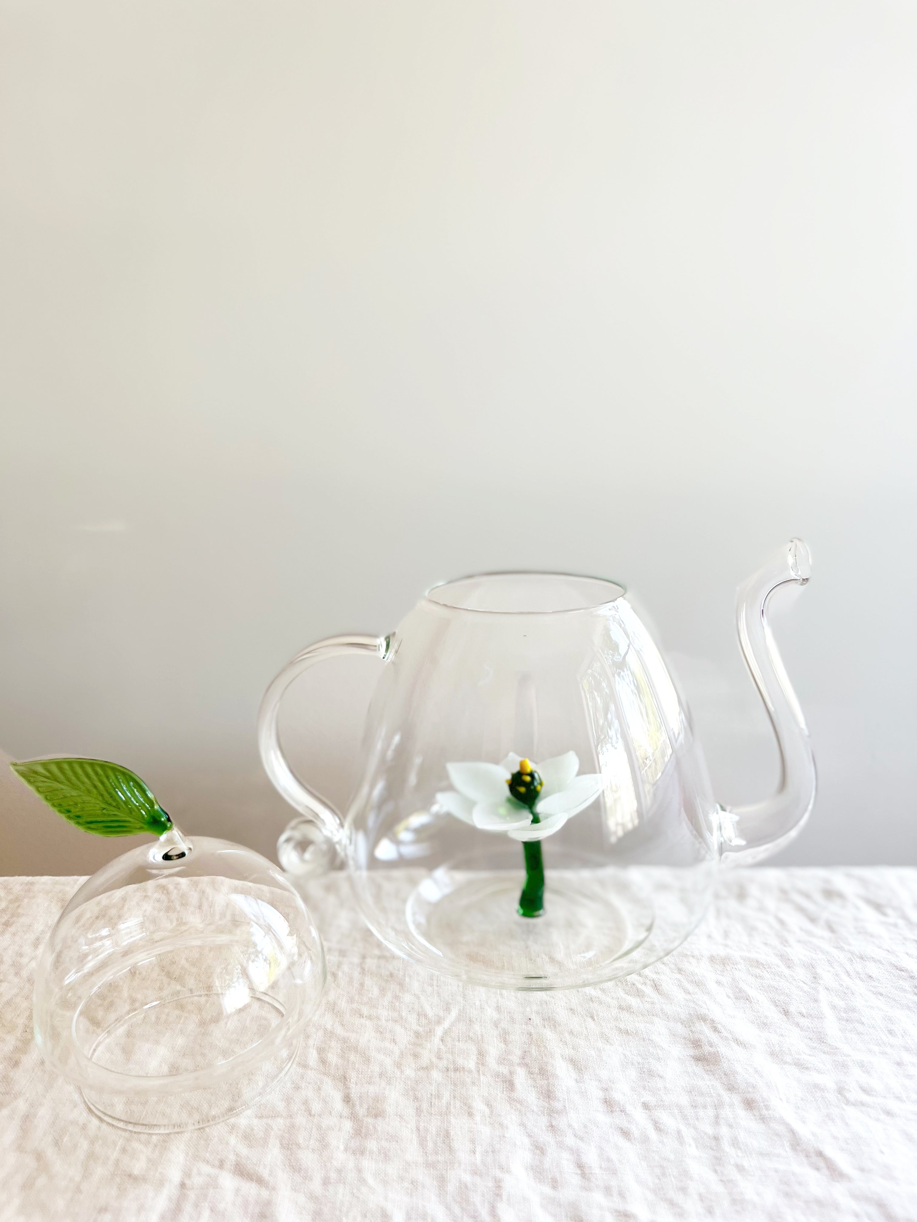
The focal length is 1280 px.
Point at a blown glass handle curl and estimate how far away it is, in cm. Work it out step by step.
Position in the image: (312, 809)
Opposite edges: (295, 873), (319, 640)
Span in the image = sqrt((319 - 295)^2 + (873 - 640)^2) = 234 px
Actual span ≈ 9.0 cm
Distance = focal length * actual span / span in the image = 1280 * 9.0 / 234 = 49.2 cm
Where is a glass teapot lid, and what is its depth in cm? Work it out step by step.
Position in the image: (168, 962)
Opposite edges: (105, 764), (219, 1120)
Span in the image = sqrt((219 - 105)^2 + (1120 - 764)^2) = 374 px
Actual span ≈ 12.6 cm
Distance = focal length * actual span / span in the image = 1280 * 12.6 / 374 = 43.1 cm
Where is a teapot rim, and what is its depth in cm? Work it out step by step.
Position in the image: (528, 610)
Opposite edges: (423, 598), (626, 593)
Span in the image = sqrt((626 - 423)^2 + (598 - 593)^2) = 203 px
Actual span ≈ 7.6 cm
Distance = focal length * actual span / span in the image = 1280 * 7.6 / 203 = 47.9 cm
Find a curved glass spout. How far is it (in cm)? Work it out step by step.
Position in the image: (781, 712)
Opposite edges: (769, 854), (791, 539)
Span in the image = sqrt((791 - 769)^2 + (854 - 539)^2) = 316 px
Actual span ≈ 11.8 cm
Distance = focal length * actual span / span in the image = 1280 * 11.8 / 316 = 47.8 cm
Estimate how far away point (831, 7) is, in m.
0.53
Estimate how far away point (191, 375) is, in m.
0.56
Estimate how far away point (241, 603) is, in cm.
58.9
